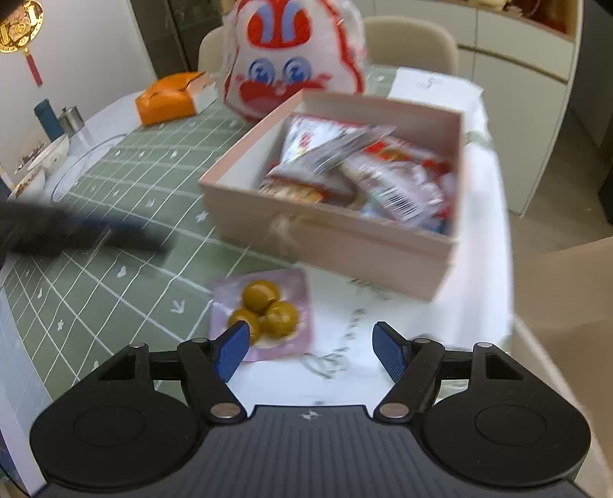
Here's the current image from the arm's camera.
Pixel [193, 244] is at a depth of 26.5 centimeters.
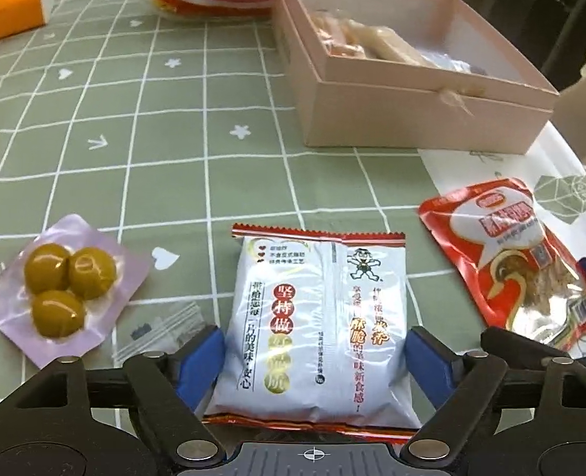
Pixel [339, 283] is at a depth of 15.8 centimeters.
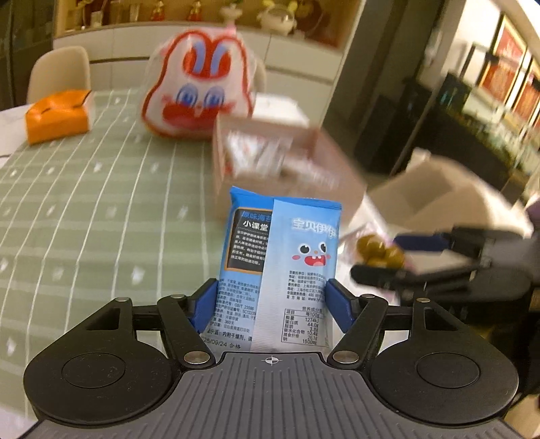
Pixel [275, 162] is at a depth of 34.8 centimeters.
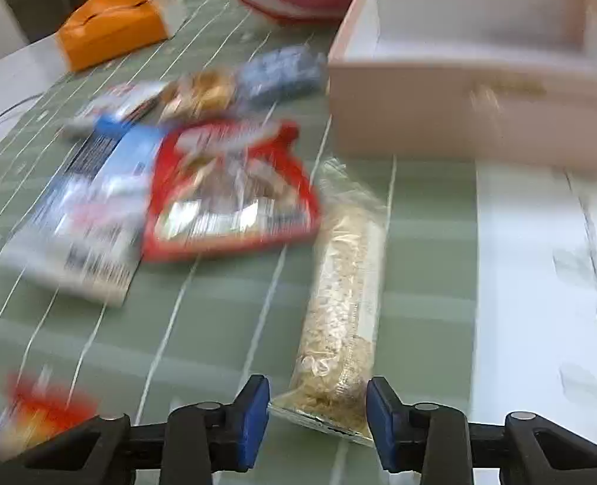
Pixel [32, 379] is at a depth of 21.9 centimeters.
